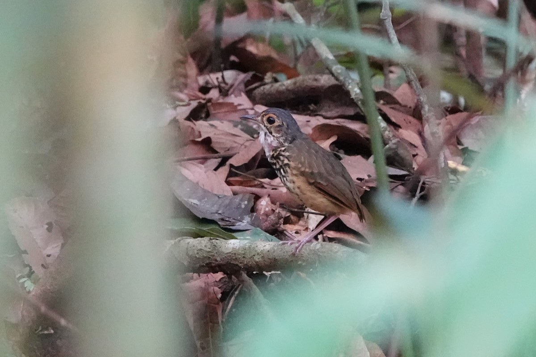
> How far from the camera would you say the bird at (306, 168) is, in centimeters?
about 75.9 cm
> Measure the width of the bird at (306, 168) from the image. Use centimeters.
about 5.4 cm
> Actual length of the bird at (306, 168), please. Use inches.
about 5.5 in
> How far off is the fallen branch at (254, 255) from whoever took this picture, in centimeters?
about 61.8 cm
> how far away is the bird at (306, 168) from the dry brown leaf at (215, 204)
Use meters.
about 0.094 m
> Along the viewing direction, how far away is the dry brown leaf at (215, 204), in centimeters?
about 77.4 cm
